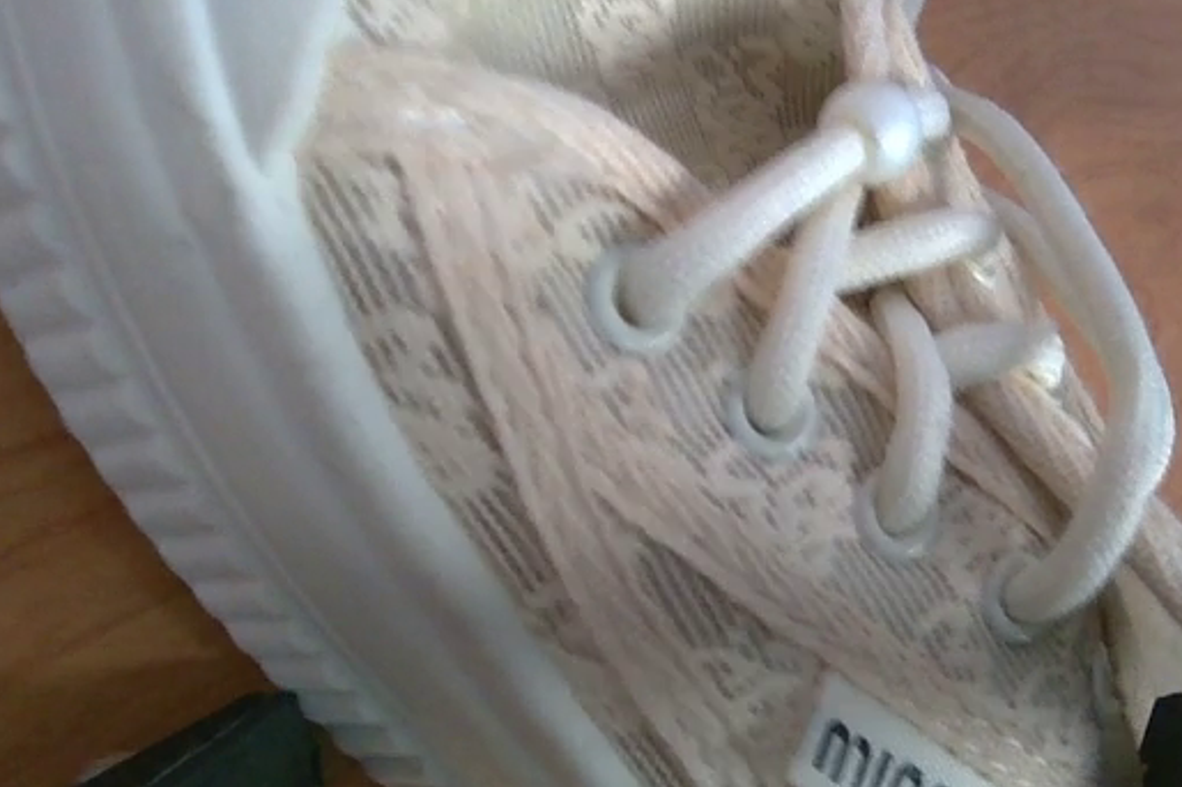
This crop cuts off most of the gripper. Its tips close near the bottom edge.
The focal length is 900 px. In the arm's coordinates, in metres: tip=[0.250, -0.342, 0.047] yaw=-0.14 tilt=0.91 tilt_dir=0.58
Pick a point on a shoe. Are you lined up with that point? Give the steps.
Shoe: pixel (541, 321)
Where the gripper would land if it went straight down: (727, 752)
Gap right in the picture ≈ -0.028 m
Gap up in the picture ≈ 0.041 m
Picture right, in the arm's axes = (cos(yaw), sin(yaw)) = (cos(-0.14), sin(-0.14)) = (0.990, -0.140)
Picture up, in the arm's axes = (-sin(yaw), cos(yaw)) = (0.140, 0.990)
Move = gap right × picture right + gap up × picture up = -0.028 × (0.990, -0.140) + 0.041 × (0.140, 0.990) = (-0.022, 0.045) m
Target = tip + move = (0.250, -0.342) + (-0.022, 0.045) = (0.228, -0.297) m
Distance to move = √((-0.022)² + 0.045²) = 0.050 m
Lined up (within 0.02 m)? 0.050 ≥ 0.02, so no
